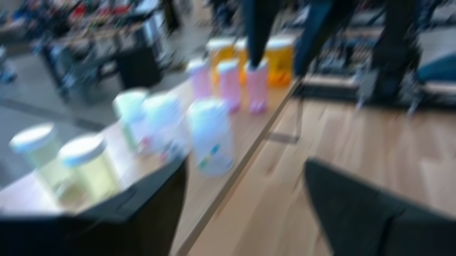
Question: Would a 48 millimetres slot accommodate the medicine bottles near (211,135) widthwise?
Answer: Yes.

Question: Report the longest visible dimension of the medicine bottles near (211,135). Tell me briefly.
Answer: around 68 millimetres

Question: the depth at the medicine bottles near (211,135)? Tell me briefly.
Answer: 186 millimetres.

